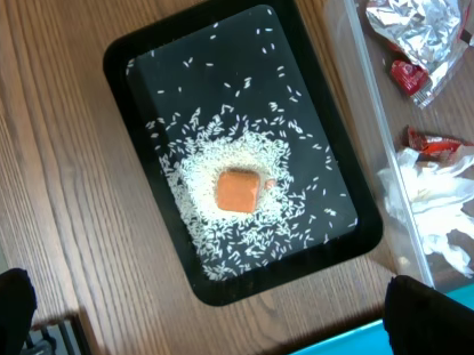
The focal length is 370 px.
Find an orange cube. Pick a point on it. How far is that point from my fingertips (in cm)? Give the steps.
Where the fingertips would meet: at (206, 289), depth ≈ 9.5 cm
Orange cube: at (238, 185), depth ≈ 35.5 cm
Ahead = object depth - fingertip depth = 35.5 - 9.5 = 26.0 cm
Right of the fingertips ≈ 2.8 cm
Down from the fingertips ≈ -0.8 cm
Total distance = sqrt(ahead^2 + right^2 + down^2) = sqrt(26.0^2 + 2.8^2 + (-0.8)^2) = 26.2 cm
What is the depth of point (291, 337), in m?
0.384
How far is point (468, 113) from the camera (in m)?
0.361
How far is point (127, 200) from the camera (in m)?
0.392
